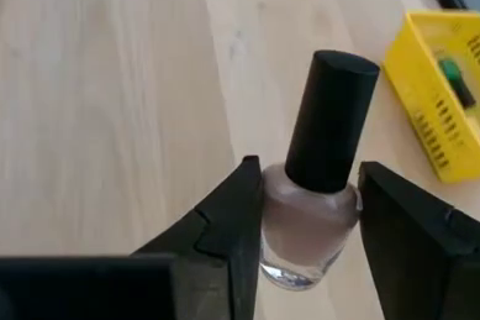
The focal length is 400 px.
The true width of the black cap is 1.5 centimeters.
A ruler laid along the black cap would read about 3.4 centimeters.
As the crow flies, the black cap near x=332, y=117 to the pale pink nail polish bottle near x=318, y=173 is 1.4 centimeters.
From the look of it, the black cap is 8.9 centimeters from the camera.
